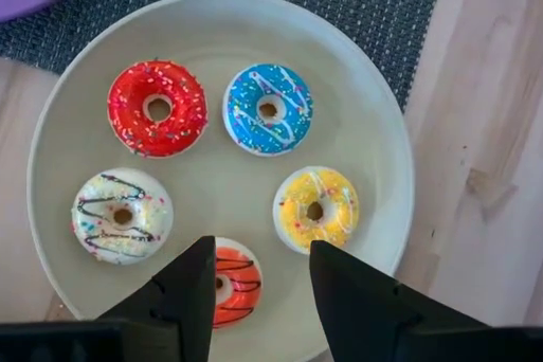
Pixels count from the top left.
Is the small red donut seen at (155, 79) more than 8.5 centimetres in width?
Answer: nope
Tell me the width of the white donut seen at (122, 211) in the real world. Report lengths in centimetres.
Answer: roughly 4.8 centimetres
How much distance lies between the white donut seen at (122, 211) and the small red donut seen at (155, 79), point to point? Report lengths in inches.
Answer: Close to 2.6 inches.
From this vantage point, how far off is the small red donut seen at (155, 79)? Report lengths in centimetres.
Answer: 16.8 centimetres or so.
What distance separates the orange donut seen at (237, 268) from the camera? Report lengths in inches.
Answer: About 7.0 inches.
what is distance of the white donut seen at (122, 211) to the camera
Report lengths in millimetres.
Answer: 171 millimetres from the camera.
